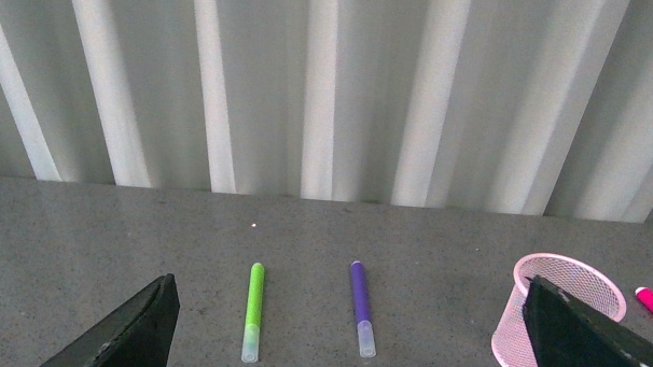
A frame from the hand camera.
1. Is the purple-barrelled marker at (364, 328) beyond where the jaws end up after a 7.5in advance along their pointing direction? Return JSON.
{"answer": true}
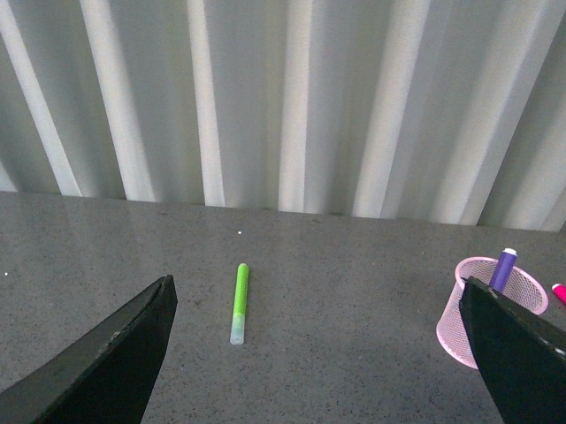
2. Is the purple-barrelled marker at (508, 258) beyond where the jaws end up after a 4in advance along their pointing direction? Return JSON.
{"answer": true}
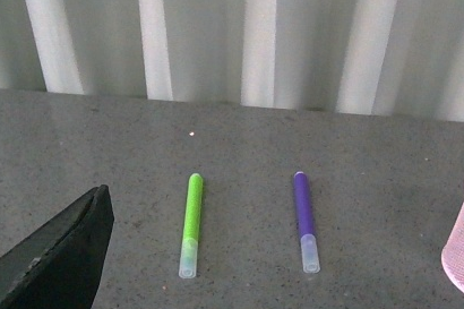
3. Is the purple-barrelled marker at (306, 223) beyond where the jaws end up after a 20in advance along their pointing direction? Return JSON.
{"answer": false}
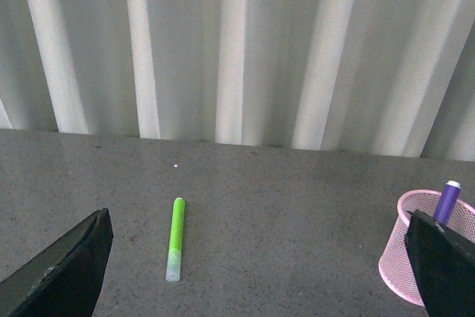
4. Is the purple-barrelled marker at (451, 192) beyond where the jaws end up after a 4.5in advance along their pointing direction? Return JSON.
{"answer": true}
